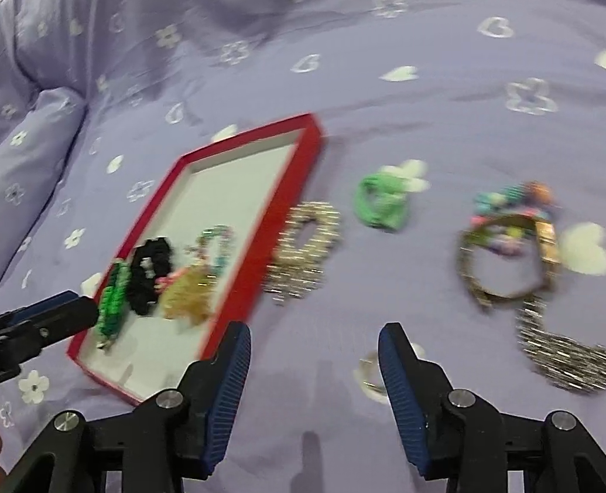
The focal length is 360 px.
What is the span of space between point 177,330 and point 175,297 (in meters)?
0.036

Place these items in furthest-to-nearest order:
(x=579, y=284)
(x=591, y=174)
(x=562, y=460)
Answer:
(x=591, y=174), (x=579, y=284), (x=562, y=460)

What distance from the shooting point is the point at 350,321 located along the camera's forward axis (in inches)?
8.48

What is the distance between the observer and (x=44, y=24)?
1.786 feet

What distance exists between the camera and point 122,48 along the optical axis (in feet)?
1.799

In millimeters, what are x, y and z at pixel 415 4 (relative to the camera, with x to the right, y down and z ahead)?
(145, -313, 374)

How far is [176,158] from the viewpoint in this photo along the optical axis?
475mm

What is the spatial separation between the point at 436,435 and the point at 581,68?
0.371 meters

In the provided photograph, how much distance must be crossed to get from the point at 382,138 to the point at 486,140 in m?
0.093

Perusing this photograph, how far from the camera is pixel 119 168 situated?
1.762 feet

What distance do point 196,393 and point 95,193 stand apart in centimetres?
57.3

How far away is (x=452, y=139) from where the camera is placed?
0.263m

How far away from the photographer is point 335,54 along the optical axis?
40.5cm

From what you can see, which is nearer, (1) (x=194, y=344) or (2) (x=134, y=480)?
(2) (x=134, y=480)

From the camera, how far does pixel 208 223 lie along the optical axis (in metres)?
0.351

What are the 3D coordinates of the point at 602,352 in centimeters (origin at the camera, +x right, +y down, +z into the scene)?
(15.2, 5.5, 13.0)

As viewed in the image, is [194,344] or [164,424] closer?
[164,424]

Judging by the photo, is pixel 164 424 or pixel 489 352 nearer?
pixel 164 424

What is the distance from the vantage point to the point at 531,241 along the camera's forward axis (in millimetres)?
188

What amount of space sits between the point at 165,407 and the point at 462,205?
0.715 ft

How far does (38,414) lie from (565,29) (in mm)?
692

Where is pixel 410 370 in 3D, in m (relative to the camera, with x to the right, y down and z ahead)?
(0.029, 0.033, 0.090)

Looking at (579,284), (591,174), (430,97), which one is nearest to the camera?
(579,284)
